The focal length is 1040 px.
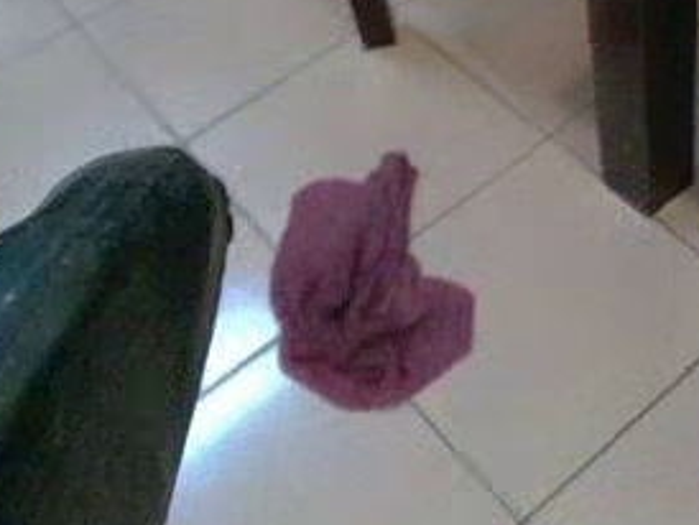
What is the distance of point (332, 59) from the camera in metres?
1.09

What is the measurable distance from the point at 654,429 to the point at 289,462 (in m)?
0.29

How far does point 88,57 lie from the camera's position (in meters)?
1.19

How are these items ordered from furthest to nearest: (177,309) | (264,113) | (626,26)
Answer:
(264,113), (626,26), (177,309)

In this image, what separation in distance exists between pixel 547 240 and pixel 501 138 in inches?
4.99

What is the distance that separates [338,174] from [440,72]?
0.503 feet

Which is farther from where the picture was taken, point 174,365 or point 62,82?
point 62,82

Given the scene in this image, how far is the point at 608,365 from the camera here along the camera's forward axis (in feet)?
2.73

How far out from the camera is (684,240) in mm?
870

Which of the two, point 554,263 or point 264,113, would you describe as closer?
point 554,263

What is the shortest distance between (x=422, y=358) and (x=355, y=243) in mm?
131

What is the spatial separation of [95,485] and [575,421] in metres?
0.77

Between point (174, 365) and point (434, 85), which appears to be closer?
point (174, 365)

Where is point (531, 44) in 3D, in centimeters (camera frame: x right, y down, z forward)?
(18.6, -22.4, 103.3)

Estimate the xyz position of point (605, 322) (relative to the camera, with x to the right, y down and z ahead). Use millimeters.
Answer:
(214, 51, 853)

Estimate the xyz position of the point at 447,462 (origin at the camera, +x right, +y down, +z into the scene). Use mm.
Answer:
(79, 156, 830)

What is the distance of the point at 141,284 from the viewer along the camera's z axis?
3.27 inches

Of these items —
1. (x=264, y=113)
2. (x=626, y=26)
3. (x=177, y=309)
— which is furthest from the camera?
(x=264, y=113)

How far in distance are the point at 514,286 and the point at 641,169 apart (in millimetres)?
150

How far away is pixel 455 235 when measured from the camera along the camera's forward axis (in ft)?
3.08

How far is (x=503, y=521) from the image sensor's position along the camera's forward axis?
793 millimetres

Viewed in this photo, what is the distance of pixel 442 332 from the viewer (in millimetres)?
891

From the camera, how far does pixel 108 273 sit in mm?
79
